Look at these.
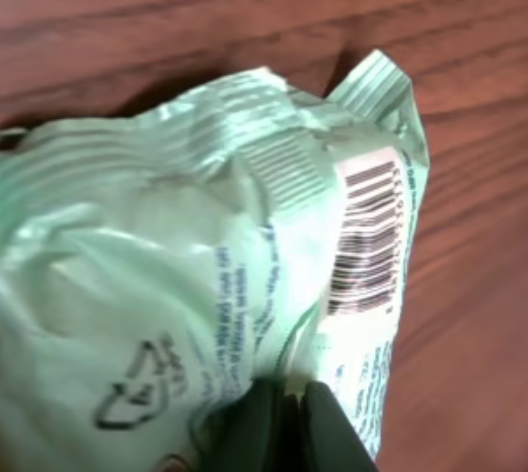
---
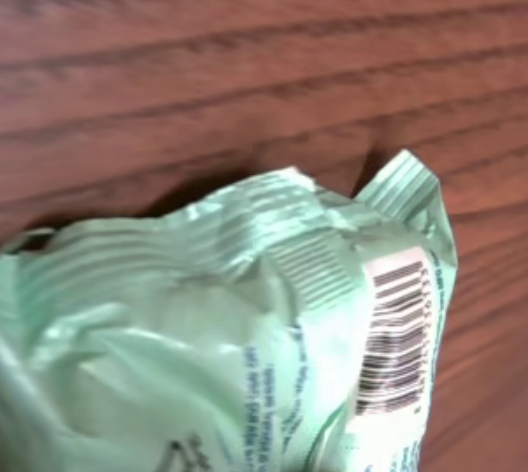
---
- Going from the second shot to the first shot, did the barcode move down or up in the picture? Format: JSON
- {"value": "up"}
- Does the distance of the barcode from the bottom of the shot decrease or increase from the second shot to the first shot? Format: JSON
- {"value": "increase"}
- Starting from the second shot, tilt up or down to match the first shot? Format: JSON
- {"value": "down"}
